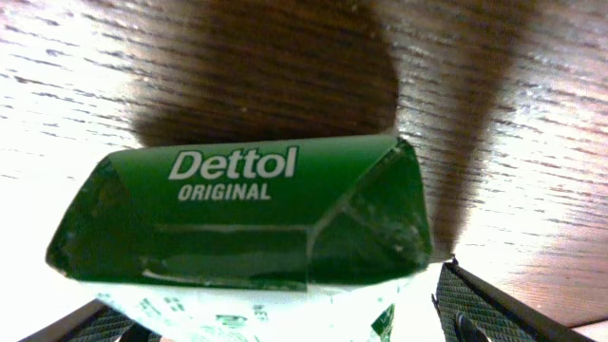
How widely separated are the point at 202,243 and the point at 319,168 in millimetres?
20

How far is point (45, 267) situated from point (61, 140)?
86 mm

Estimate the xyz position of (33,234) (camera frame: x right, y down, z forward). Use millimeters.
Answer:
(-83, 19, 94)

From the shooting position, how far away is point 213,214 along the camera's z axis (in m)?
0.044

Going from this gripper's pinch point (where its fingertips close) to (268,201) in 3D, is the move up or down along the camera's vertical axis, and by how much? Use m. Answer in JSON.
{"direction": "up", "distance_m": 0.029}

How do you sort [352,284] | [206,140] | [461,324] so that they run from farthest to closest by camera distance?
[461,324] → [206,140] → [352,284]

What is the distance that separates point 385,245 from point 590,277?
0.110m

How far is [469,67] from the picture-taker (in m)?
0.045

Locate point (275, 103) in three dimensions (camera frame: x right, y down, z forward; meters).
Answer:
(-0.005, -0.011, 0.051)

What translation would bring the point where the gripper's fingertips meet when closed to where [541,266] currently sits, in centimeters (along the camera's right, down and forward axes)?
(7.7, -0.4, 0.2)

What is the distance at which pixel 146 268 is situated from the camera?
42 millimetres

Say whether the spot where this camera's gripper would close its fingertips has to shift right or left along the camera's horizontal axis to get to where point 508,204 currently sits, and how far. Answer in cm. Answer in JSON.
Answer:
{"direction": "right", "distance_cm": 4.9}

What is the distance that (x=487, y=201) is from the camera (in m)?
0.071

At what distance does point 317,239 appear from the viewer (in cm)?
4.0

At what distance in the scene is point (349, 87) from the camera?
0.159 ft

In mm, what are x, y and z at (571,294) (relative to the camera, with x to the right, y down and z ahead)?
(102, 47, 116)

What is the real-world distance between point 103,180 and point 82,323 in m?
0.033

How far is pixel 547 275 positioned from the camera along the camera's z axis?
103 mm

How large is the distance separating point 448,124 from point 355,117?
0.016m

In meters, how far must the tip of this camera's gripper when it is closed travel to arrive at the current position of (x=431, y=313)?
0.079

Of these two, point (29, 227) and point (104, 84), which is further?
point (29, 227)

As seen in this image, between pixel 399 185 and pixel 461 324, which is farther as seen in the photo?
pixel 461 324

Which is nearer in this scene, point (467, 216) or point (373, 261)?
point (373, 261)

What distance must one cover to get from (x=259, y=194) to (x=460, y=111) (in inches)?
1.40

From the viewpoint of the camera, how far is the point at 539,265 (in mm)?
97

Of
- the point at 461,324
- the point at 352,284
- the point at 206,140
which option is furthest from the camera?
the point at 461,324

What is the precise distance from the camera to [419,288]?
0.115m
